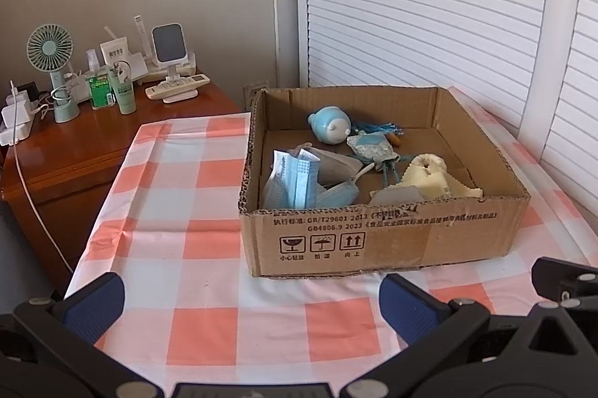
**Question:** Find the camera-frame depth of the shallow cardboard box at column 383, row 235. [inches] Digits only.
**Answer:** 12.0

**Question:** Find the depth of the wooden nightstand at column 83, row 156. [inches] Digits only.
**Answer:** 25.6

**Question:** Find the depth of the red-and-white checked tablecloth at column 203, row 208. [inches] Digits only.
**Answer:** 16.8

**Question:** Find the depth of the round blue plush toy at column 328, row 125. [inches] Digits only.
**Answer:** 18.1

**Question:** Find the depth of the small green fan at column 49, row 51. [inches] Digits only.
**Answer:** 27.8

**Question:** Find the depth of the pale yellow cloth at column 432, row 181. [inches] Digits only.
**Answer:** 14.6

